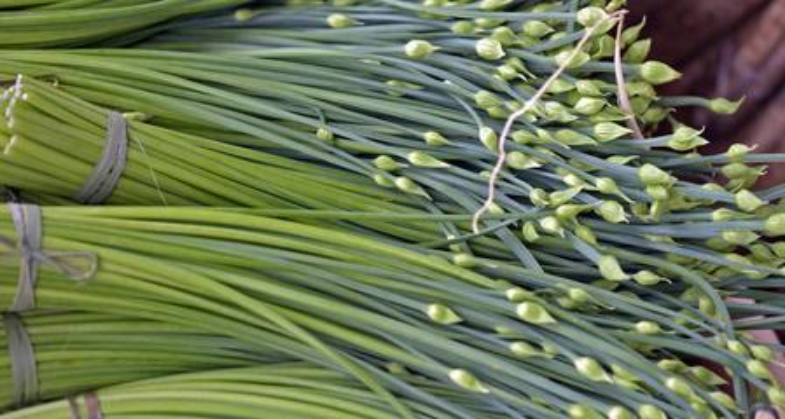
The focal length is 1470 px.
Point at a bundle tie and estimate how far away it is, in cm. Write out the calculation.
Location: (107, 163)
Opposite edges: (91, 203), (125, 117)
Apparent span = √((125 − 91)² + (203 − 117)²) = 92 px
Physical span ≈ 4.6 cm
Depth = focal length × physical span / apparent span = 1470 × 4.6 / 92 = 73.5 cm
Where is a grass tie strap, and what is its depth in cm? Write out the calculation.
Location: (39, 257)
Opposite edges: (20, 205), (34, 306)
Apparent span = √((34 − 20)² + (306 − 205)²) = 102 px
Physical span ≈ 4.8 cm
Depth = focal length × physical span / apparent span = 1470 × 4.8 / 102 = 69.2 cm
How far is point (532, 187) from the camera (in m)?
0.72
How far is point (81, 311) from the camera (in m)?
0.73
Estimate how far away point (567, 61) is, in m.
0.72
